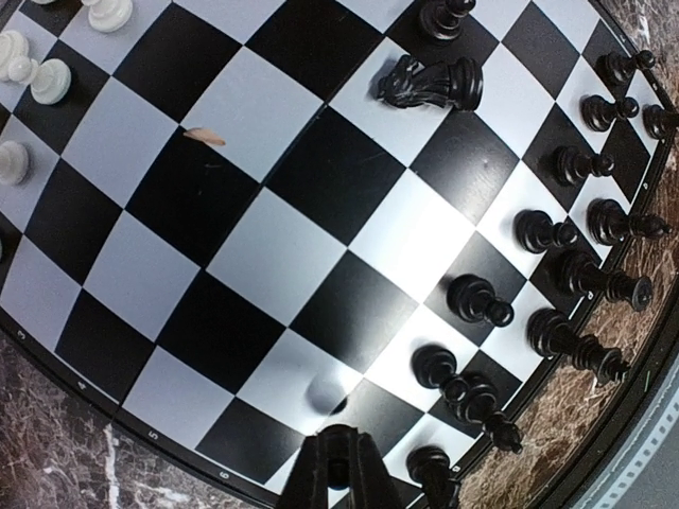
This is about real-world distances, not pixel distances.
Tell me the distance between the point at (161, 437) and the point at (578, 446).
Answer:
Around 0.229 m.
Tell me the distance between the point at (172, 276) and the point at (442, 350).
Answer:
Around 0.093 m.
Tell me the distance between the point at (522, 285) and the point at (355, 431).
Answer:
Around 0.080 m.
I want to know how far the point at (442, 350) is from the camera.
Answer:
Around 0.119 m.
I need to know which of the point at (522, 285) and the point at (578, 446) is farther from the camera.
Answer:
The point at (578, 446).
